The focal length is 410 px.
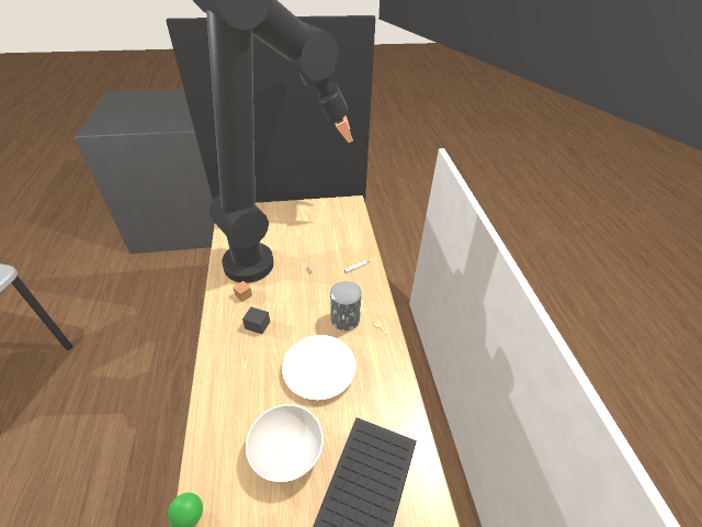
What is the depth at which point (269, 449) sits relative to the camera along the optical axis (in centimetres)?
80.7

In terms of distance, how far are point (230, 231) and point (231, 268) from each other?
0.540ft

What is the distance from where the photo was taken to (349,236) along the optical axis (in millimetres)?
1281

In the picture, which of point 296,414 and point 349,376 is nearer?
point 296,414

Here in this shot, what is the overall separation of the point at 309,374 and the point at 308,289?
265mm

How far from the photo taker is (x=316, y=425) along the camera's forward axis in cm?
81.0

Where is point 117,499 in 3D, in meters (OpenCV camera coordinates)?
(-0.758, 0.765, 1.328)

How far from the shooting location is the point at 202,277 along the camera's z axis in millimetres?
2042

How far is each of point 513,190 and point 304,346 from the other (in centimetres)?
215.8

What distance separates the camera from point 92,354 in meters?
1.71

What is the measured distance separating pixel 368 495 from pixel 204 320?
22.49 inches

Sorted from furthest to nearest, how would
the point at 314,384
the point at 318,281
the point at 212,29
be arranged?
1. the point at 318,281
2. the point at 314,384
3. the point at 212,29

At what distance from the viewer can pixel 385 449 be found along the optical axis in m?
0.80

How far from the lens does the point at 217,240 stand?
1.25 metres

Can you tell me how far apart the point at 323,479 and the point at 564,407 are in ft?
1.62

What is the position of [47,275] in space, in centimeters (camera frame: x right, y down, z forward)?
(-150.7, 5.7, 203.0)

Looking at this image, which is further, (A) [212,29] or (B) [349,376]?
(B) [349,376]

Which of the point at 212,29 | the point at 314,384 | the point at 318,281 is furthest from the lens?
the point at 318,281

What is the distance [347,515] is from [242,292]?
574 mm

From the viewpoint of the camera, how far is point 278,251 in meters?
1.22

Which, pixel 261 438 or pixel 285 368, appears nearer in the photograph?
pixel 261 438

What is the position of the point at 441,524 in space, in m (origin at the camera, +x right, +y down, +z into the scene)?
(0.161, 0.463, 0.726)

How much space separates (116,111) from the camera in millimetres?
1862
